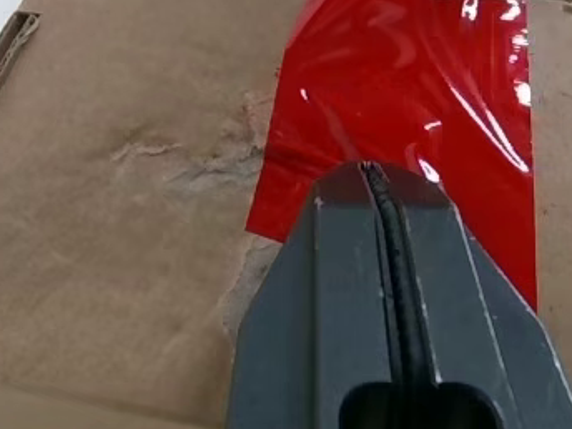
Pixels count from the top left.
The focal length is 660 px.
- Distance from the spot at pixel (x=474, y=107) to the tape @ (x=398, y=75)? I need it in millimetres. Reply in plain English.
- The actual distance between the tape @ (x=398, y=75) and the spot at pixel (x=474, y=107) is close to 16 mm.
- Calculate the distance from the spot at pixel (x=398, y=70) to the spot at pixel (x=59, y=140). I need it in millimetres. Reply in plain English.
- Between the spot at pixel (x=398, y=70) and the spot at pixel (x=59, y=140), the distance is 66 mm.
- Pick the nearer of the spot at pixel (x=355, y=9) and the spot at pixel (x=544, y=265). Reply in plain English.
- Comparing the spot at pixel (x=355, y=9) with the spot at pixel (x=544, y=265), the nearer to the camera is the spot at pixel (x=544, y=265).
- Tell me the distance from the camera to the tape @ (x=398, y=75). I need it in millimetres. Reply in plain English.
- Seen from the camera, the tape @ (x=398, y=75) lies at a depth of 124 mm.
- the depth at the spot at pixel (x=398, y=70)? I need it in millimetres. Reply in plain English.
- The photo places the spot at pixel (x=398, y=70) at a depth of 124 mm.
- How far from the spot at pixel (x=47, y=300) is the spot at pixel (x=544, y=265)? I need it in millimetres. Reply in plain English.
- The segment joining the spot at pixel (x=544, y=265) and the spot at pixel (x=47, y=300) has a length of 83 mm.
